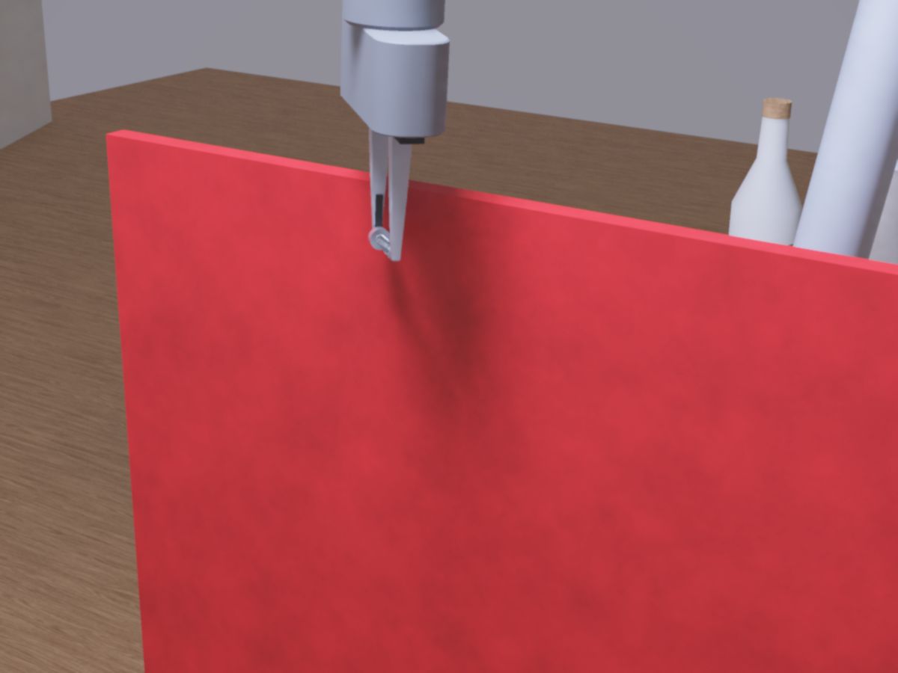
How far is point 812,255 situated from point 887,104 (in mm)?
198

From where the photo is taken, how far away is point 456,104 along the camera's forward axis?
22.289 feet

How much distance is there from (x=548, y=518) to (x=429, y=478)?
103mm

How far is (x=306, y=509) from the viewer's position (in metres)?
1.139

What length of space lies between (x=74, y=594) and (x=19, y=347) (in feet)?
4.281

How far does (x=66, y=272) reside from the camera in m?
4.287

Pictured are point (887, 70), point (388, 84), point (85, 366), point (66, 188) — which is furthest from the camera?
point (66, 188)

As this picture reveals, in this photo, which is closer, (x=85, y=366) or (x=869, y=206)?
(x=869, y=206)

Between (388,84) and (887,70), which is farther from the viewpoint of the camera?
(887,70)

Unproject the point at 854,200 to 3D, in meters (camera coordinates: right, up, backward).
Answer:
(0.296, 0.100, -1.013)

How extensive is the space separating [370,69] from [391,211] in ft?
0.328

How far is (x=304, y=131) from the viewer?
243.30 inches

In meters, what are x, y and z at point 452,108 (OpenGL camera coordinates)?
(0.016, 1.105, -6.709)

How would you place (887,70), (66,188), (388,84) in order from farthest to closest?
(66,188), (887,70), (388,84)

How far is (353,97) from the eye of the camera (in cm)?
93.2

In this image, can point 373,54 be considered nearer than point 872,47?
Yes

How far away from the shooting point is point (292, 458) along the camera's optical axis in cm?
113.0

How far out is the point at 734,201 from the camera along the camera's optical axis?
4.993ft

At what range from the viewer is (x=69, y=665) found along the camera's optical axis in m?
2.350

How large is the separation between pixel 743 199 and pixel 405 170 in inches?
27.12

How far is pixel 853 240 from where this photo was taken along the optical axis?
1024 millimetres

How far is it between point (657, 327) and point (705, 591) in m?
0.191

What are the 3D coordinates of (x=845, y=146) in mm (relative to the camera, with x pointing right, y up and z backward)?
(288, 138, -1007)
